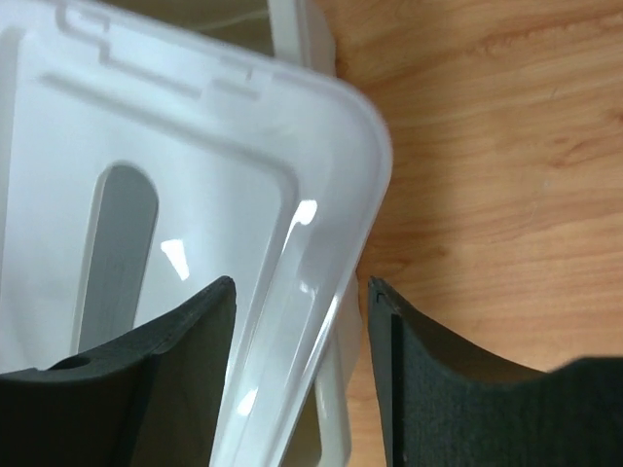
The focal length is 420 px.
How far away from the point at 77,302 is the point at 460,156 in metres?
0.26

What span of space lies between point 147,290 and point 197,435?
0.388 ft

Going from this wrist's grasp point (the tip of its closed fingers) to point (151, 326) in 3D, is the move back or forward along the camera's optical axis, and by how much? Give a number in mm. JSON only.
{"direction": "back", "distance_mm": 53}

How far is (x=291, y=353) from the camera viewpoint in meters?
0.19

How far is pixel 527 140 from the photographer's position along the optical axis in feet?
0.91

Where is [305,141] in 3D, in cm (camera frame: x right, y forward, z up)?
(-0.2, 16.3, 3.6)

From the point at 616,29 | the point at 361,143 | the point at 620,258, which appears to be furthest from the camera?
the point at 620,258

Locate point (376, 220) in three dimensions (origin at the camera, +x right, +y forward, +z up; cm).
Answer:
(5.0, 32.3, 1.0)

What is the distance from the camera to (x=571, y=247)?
0.28 metres

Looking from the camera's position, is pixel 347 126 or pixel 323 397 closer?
pixel 347 126

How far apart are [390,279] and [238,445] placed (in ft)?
0.56

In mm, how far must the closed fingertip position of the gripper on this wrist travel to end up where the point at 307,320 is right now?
38

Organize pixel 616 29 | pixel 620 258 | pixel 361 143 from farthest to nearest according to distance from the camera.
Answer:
1. pixel 620 258
2. pixel 616 29
3. pixel 361 143

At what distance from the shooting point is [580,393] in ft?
0.11

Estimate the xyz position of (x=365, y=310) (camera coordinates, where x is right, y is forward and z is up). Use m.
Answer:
(0.044, 0.342, -0.063)

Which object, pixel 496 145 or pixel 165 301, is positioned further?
pixel 496 145

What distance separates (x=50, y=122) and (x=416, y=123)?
0.739ft

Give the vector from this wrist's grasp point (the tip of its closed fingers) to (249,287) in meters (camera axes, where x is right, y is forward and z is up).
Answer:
(-0.023, 0.035, -0.005)

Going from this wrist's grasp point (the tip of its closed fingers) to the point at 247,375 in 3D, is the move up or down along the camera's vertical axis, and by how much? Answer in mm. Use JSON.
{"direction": "down", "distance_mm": 48}

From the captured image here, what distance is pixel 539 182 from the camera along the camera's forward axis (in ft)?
0.92

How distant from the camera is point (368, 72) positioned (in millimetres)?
303

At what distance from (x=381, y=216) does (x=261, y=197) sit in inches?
6.52

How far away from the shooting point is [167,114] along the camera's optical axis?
0.593ft

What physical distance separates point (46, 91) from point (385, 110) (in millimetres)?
210

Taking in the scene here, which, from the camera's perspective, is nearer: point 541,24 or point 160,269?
point 160,269

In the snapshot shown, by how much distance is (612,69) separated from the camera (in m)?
0.25

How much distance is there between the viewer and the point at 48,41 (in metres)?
0.20
